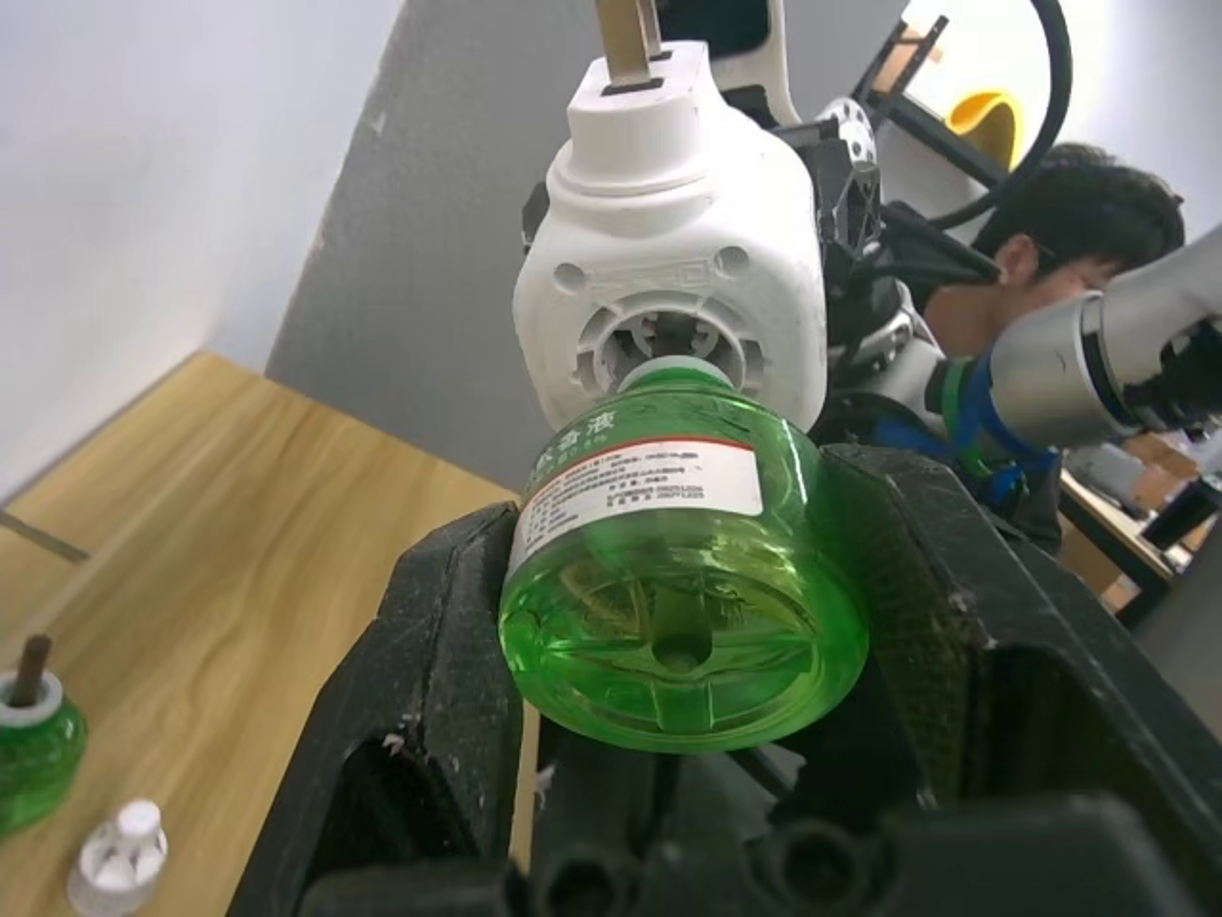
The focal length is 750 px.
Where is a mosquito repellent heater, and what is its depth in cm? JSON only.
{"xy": [673, 287], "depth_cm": 11.9}
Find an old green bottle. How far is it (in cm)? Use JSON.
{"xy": [35, 726], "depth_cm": 22.2}
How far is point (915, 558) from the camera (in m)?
0.070
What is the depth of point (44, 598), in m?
0.288
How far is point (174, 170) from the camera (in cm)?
31.7
